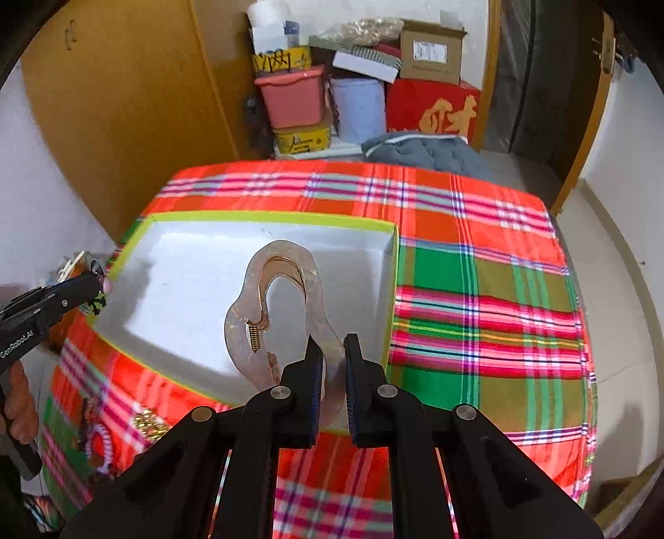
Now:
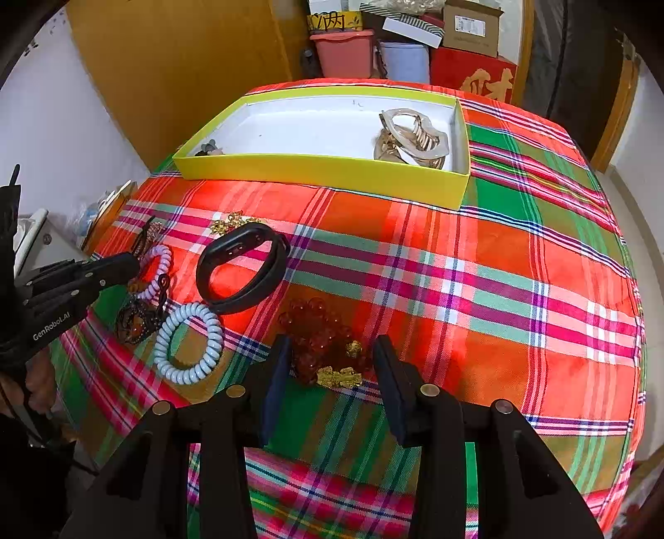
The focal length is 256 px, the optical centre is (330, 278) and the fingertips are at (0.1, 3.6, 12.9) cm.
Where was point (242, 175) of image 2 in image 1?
[148, 363]
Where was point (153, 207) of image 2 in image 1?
[86, 363]
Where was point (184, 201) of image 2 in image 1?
[108, 370]
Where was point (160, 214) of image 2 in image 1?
[93, 377]
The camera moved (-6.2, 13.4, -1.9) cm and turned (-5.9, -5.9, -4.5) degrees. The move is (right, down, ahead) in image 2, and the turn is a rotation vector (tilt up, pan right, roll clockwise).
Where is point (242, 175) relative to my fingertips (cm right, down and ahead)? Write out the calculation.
In image 1: (148, 363)
Lens distortion: too large to triangulate
Estimated depth ~ 20.9 cm
Right of the camera ~ -8.0 cm
Down from the camera ~ -9.4 cm
Offset = (right, down, depth) - fingertips = (-8.0, -9.4, 20.9) - (0.1, 3.6, 12.9) = (-8.1, -13.0, 8.0) cm
If I closed now, would that point be between the fingertips? no
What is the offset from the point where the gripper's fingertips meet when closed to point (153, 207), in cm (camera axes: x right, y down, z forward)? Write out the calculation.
In image 1: (86, 363)
Lens distortion: too large to triangulate
Estimated depth ~ 22.9 cm
Right of the camera ~ -19.8 cm
Down from the camera ~ -8.0 cm
Offset = (right, down, depth) - fingertips = (-19.8, -8.0, 22.9) - (0.1, 3.6, 12.9) = (-19.9, -11.6, 10.0) cm
If I closed now, would that point be between the fingertips? no
